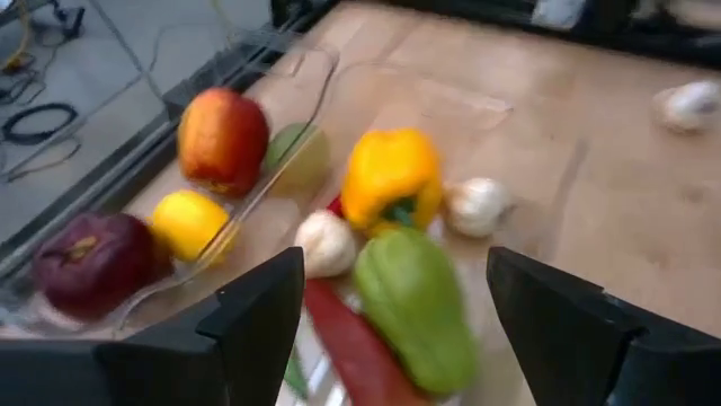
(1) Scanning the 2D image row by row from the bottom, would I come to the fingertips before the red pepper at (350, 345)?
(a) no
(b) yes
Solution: a
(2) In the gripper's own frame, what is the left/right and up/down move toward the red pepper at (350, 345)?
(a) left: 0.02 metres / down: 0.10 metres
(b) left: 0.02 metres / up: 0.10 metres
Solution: a
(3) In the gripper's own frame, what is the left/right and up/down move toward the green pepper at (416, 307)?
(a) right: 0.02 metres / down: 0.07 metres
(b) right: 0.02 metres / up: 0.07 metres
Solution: a
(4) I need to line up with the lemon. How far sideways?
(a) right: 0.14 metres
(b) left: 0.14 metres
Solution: b
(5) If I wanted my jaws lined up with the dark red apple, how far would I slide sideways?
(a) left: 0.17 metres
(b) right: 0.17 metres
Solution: a
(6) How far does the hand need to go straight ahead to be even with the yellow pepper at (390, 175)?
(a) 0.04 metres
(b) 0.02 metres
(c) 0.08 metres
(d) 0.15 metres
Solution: d
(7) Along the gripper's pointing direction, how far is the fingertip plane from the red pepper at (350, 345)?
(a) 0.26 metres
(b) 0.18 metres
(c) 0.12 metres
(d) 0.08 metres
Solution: d
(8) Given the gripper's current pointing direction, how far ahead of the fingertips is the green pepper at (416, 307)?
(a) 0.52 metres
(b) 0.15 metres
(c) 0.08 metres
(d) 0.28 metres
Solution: c
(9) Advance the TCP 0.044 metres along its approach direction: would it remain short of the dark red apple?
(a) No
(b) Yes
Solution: b
